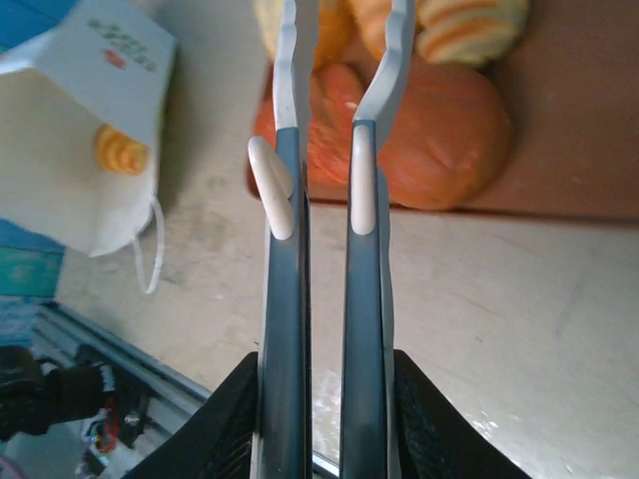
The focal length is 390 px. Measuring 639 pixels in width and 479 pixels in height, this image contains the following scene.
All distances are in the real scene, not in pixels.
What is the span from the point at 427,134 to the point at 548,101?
79mm

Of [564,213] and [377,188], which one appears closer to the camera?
[377,188]

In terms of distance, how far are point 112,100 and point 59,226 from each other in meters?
0.208

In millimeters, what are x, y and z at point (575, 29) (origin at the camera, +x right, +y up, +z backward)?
(154, 125, -233)

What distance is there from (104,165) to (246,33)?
0.264 meters

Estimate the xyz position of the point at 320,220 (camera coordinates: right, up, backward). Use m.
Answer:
(0.001, 0.015, -0.334)

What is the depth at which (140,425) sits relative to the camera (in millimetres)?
438

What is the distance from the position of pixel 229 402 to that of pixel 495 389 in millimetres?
211

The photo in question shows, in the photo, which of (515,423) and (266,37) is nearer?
(515,423)

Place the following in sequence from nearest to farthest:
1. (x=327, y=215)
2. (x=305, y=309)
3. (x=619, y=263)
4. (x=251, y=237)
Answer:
(x=305, y=309)
(x=619, y=263)
(x=327, y=215)
(x=251, y=237)

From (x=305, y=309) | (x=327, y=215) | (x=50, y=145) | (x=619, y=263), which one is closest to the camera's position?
(x=305, y=309)

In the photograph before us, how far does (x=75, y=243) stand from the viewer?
1.709ft

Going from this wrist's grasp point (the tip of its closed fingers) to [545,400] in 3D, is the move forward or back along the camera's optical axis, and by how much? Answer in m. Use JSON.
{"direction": "forward", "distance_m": 0.118}

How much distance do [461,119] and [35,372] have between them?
48.0cm

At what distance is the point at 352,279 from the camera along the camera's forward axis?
8.8cm

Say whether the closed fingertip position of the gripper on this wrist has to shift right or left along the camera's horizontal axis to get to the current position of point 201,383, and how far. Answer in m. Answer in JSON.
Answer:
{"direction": "left", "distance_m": 0.121}

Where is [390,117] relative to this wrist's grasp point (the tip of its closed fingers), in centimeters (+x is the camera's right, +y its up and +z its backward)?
(1.9, 6.7, -1.5)

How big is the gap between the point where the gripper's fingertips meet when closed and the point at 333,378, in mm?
218

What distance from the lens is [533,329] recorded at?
0.223 metres

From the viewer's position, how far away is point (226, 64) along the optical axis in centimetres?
46.6

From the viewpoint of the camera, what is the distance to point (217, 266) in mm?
410

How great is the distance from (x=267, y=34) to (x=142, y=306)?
351mm

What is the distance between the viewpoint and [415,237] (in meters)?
0.278

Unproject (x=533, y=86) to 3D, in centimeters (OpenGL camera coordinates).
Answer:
(13.4, 9.4, -24.2)

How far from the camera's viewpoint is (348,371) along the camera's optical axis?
0.259 ft

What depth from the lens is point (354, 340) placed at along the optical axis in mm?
81

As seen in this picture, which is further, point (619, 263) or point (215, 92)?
point (215, 92)
